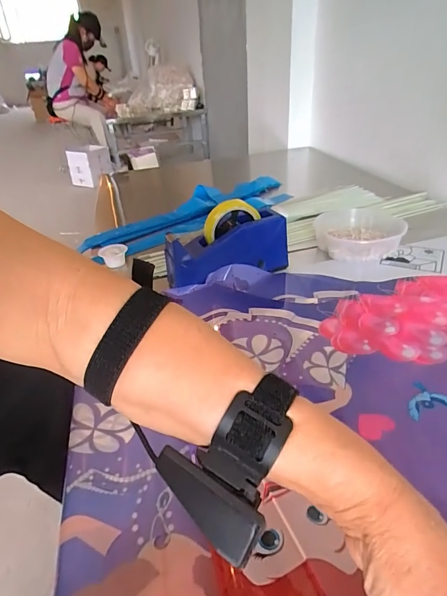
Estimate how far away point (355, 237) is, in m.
0.691
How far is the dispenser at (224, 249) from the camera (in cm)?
60.7
